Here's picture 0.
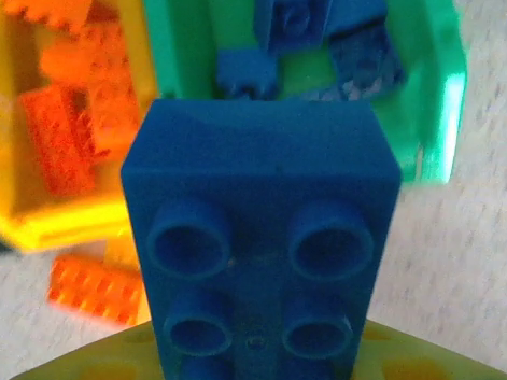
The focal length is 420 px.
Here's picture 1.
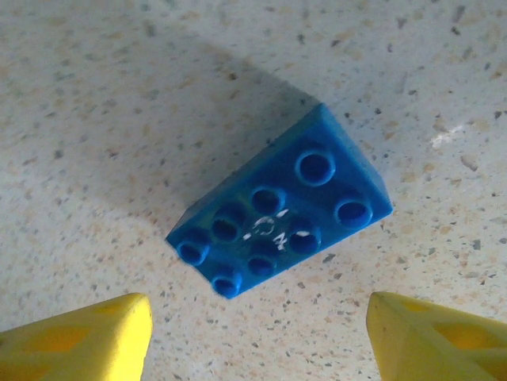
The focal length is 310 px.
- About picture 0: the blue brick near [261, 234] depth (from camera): 5.4 centimeters
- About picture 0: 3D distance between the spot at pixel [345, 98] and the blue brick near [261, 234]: 17.7 centimeters
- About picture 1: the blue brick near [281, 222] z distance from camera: 8.8 centimeters
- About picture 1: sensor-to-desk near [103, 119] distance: 10.7 centimeters
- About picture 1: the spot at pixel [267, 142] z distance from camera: 9.9 centimeters
